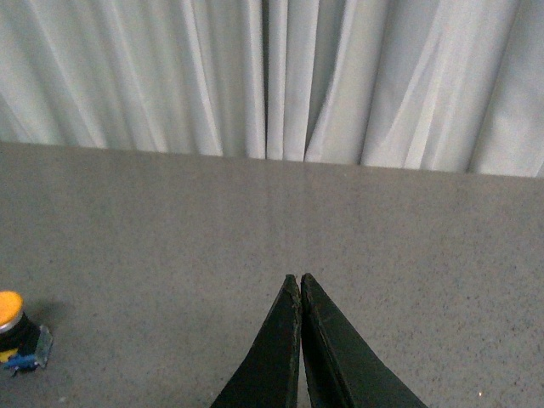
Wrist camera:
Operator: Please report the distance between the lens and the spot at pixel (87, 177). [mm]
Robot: Roughly 623 millimeters.
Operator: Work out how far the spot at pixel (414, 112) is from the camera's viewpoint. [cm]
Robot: Roughly 52.9 centimeters.
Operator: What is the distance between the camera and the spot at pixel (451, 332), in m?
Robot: Roughly 0.334 meters.
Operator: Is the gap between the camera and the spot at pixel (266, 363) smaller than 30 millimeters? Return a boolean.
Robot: False
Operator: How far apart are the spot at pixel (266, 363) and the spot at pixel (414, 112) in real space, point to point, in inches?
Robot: Roughly 21.5 inches.
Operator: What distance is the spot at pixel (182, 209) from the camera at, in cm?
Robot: Roughly 53.0 centimeters.
